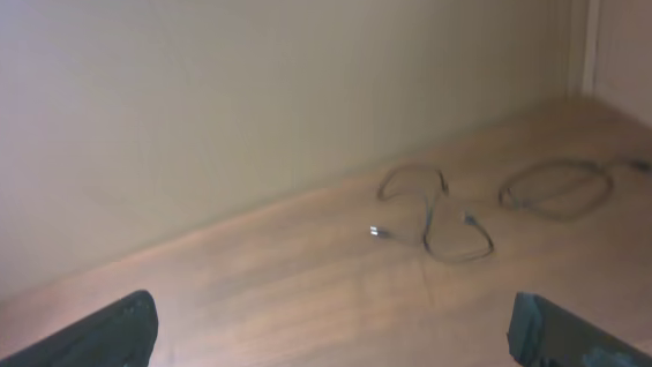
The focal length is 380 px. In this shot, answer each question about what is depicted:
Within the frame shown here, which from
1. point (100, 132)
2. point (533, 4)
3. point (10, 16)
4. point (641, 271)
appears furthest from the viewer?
point (100, 132)

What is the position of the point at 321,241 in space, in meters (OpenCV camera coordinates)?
(-0.008, 0.111, 0.721)

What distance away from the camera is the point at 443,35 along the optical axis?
70.1 cm

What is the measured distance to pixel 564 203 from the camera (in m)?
0.593

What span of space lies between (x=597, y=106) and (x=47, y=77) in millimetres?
1053

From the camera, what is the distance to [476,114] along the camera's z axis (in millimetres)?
811

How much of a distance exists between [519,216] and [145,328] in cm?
62.8

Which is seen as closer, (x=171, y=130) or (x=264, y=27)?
(x=264, y=27)

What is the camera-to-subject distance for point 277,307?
638 mm

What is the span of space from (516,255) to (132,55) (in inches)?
28.31

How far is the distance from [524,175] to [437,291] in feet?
0.931

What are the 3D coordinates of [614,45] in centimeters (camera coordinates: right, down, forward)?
(54.3, -25.9, 67.0)

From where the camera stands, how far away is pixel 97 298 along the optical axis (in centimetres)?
82.7

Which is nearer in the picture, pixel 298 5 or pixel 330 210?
pixel 298 5

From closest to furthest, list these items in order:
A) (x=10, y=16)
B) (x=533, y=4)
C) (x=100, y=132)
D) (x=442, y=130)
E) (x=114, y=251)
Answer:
(x=10, y=16), (x=533, y=4), (x=100, y=132), (x=442, y=130), (x=114, y=251)

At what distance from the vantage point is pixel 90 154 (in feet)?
2.501

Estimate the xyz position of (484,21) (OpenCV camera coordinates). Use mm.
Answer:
(303, -310, 692)

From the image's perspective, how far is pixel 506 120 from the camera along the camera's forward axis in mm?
809

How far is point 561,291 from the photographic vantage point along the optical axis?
1.609 ft

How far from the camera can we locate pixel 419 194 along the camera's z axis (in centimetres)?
72.8

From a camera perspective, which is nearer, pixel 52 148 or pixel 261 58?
pixel 261 58

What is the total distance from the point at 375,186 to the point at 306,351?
0.363 metres

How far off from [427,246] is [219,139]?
0.461 m
